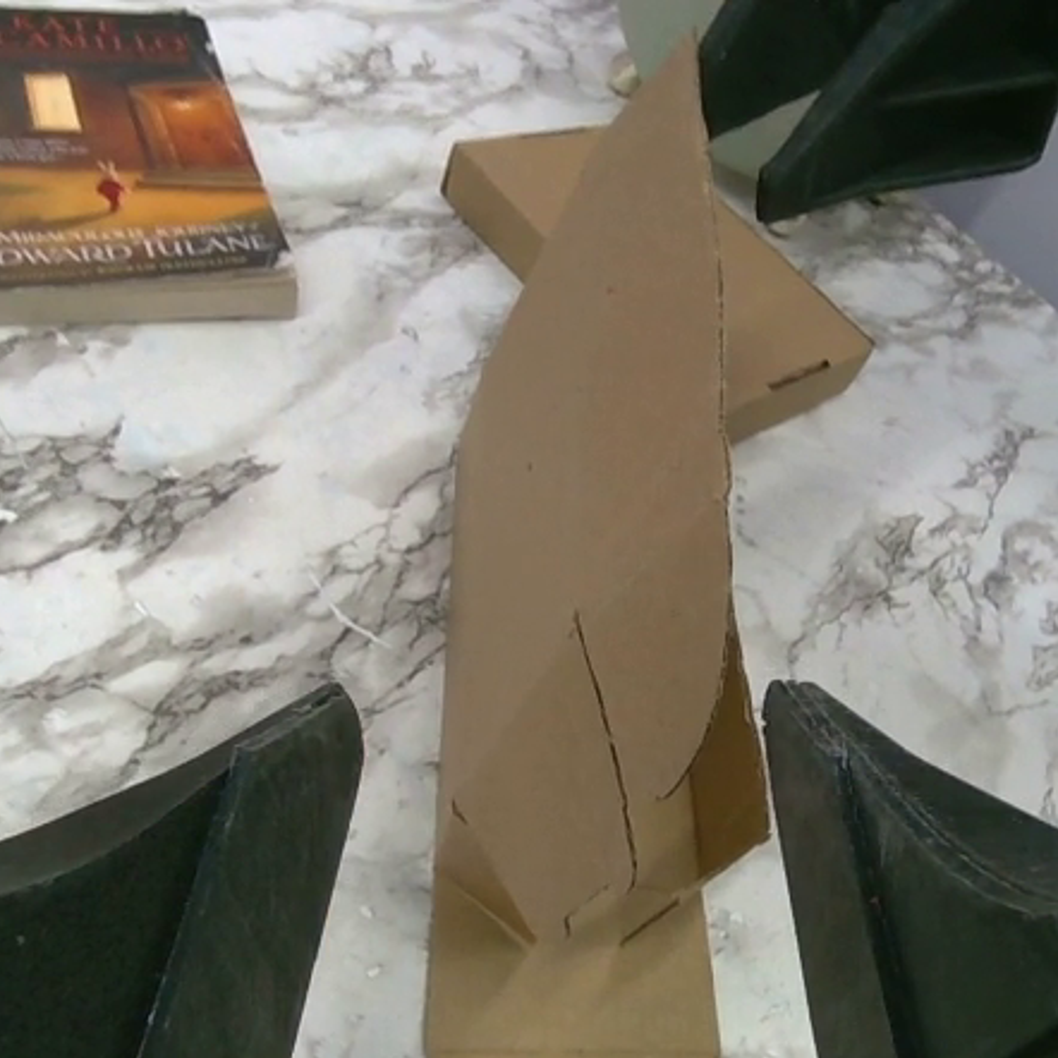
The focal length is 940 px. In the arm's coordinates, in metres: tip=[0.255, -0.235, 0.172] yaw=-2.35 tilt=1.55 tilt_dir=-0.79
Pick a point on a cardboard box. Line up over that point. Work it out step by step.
Cardboard box: at (602, 771)
Going straight down, the gripper lands at: (405, 985)
Gap right in the image ≈ 0.018 m
Gap up in the image ≈ 0.008 m
Image right, in the arm's axes = (cos(yaw), sin(yaw)) = (cos(-2.35), sin(-2.35)) = (-0.703, -0.711)
Image up, in the arm's axes = (-sin(yaw), cos(yaw)) = (0.711, -0.703)
Move = gap right × image right + gap up × image up = 0.018 × (-0.703, -0.711) + 0.008 × (0.711, -0.703) = (-0.007, -0.018) m
Target = tip + move = (0.255, -0.235) + (-0.007, -0.018) = (0.248, -0.253) m
Length of the move = √((-0.007)² + (-0.018)²) = 0.019 m
Lined up before the move (within 0.02 m)? 0.019 < 0.02, so yes
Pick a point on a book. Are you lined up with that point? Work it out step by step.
Book: at (96, 192)
Going straight down, the gripper lands at: (405, 985)
Gap right in the image ≈ -0.168 m
Gap up in the image ≈ 0.291 m
Image right, in the arm's axes = (cos(yaw), sin(yaw)) = (cos(-2.35), sin(-2.35)) = (-0.703, -0.711)
Image up, in the arm's axes = (-sin(yaw), cos(yaw)) = (0.711, -0.703)
Move = gap right × image right + gap up × image up = -0.168 × (-0.703, -0.711) + 0.291 × (0.711, -0.703) = (0.325, -0.085) m
Target = tip + move = (0.255, -0.235) + (0.325, -0.085) = (0.580, -0.320) m
Length of the move = √(0.325² + (-0.085)²) = 0.336 m
Lined up (within 0.02 m)? 0.336 ≥ 0.02, so no
